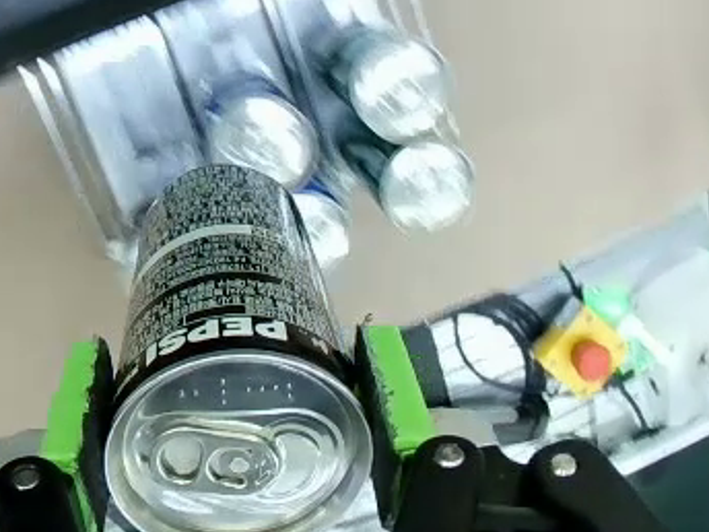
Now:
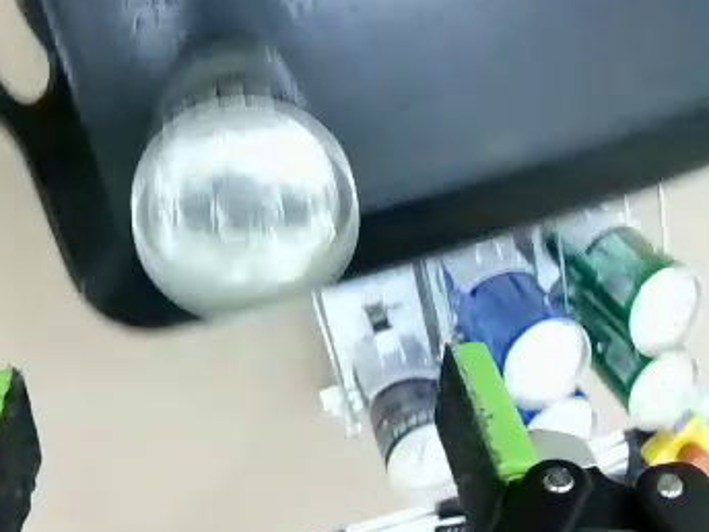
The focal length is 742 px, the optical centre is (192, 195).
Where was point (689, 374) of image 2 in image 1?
[457, 168]
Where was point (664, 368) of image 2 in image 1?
[421, 157]
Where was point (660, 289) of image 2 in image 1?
[392, 64]
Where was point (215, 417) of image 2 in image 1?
[11, 278]
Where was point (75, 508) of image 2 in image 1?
out of view
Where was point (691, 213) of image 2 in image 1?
[503, 47]
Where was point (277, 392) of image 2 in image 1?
[67, 249]
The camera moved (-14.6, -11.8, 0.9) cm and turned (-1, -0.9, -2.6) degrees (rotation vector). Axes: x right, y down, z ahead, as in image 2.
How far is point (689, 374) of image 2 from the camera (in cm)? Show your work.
In image 1: (457, 168)
Lens distortion: too large to triangulate
Estimated depth: about 36.4 cm
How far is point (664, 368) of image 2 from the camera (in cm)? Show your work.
In image 1: (421, 157)
Lens distortion: too large to triangulate
Estimated depth: about 36.1 cm
